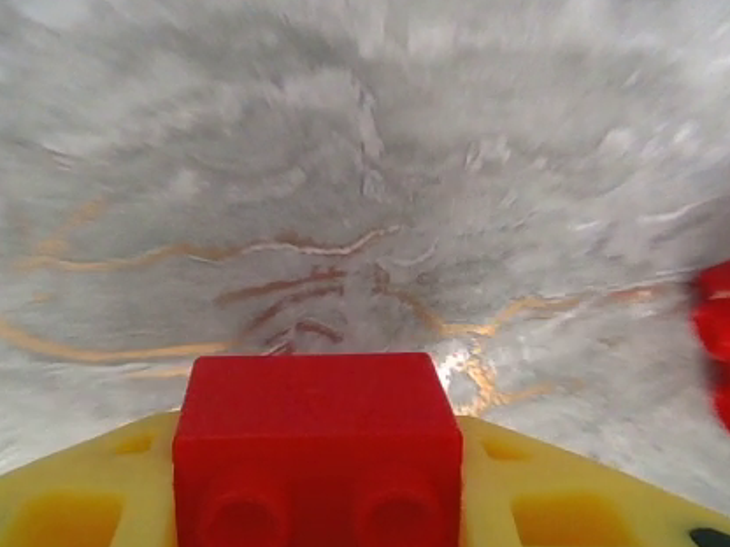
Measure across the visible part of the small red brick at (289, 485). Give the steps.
True size: about 3.0 cm
Endpoints: (174, 485), (460, 485)
Apparent size = 460 - 174 = 286 px
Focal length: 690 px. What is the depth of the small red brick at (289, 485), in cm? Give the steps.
Depth = focal length * true size / apparent size = 690 * 3.0 / 286 = 7.2 cm
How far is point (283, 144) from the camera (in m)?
0.114
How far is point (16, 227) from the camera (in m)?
0.115
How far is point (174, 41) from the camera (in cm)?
11.1
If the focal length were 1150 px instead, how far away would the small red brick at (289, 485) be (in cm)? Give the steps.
Depth = focal length * true size / apparent size = 1150 * 3.0 / 286 = 12.1 cm
